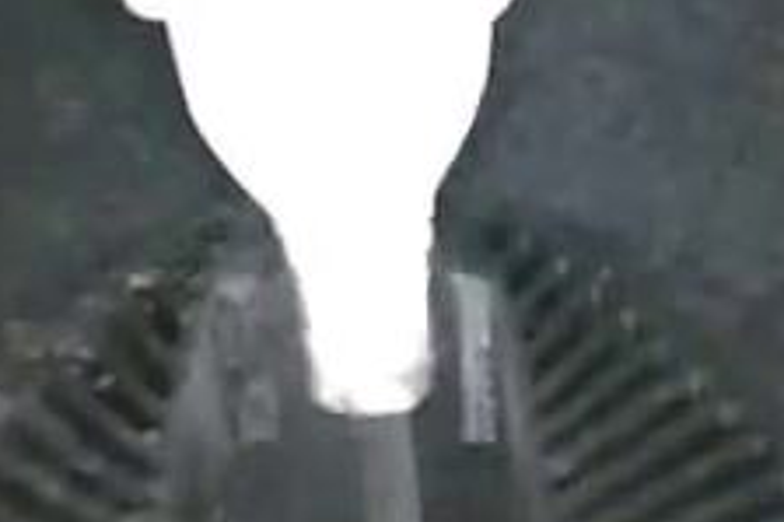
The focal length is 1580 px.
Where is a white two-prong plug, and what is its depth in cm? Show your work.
Location: (327, 5)
Endpoints: (127, 2), (488, 70)
Size in the image = √((488 − 127)² + (70 − 2)²) = 367 px
Real size ≈ 2.4 cm
Distance from the camera = focal length × real size ÷ size in the image = 1580 × 2.4 ÷ 367 = 10.3 cm
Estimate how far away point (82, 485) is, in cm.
9.6
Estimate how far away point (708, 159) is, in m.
0.112
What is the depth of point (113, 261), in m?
0.117
